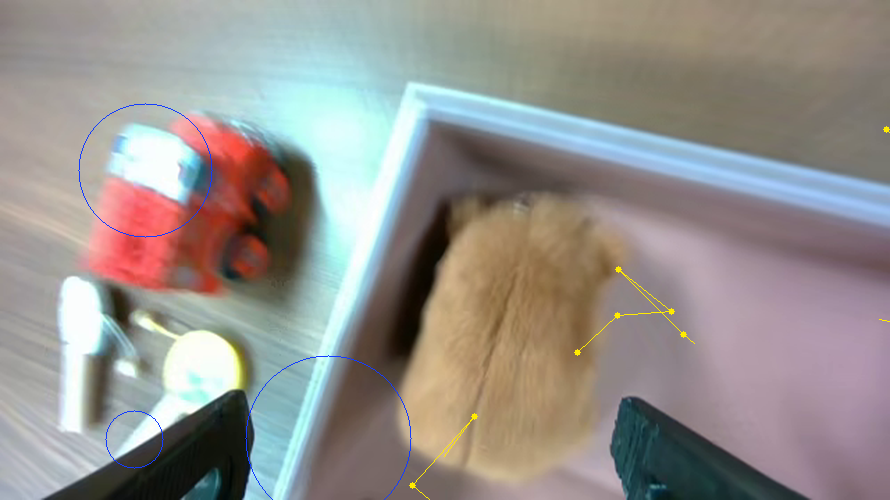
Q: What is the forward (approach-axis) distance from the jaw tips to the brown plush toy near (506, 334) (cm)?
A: About 4.5 cm, forward only.
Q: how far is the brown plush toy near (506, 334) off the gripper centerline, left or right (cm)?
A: My estimate is 2.0 cm right.
